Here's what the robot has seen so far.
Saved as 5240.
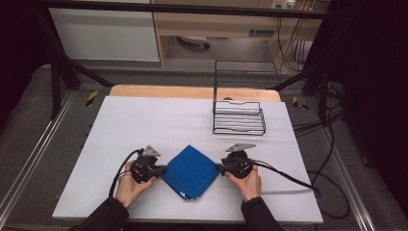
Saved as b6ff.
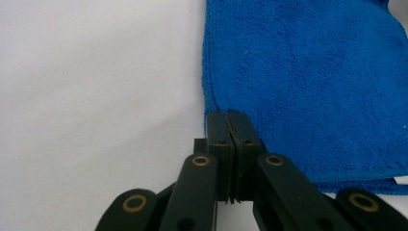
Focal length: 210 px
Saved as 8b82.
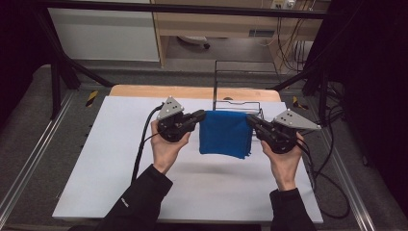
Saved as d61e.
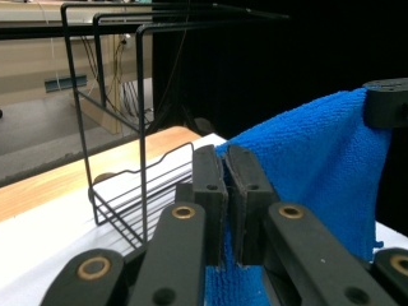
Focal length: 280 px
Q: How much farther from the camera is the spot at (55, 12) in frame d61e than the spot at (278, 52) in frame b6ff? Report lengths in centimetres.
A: 102.6
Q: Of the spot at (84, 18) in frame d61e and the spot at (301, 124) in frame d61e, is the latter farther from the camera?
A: no
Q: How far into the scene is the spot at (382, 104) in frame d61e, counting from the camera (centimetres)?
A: 16.4
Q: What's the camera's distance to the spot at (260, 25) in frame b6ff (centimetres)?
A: 14.6
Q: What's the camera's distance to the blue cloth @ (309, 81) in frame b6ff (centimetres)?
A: 13.1
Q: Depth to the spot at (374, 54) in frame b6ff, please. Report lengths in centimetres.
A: 15.0
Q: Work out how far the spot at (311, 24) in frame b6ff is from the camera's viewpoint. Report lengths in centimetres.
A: 15.7
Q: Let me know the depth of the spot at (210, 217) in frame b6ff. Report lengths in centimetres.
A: 4.9
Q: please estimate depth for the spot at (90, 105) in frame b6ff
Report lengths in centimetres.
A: 11.9
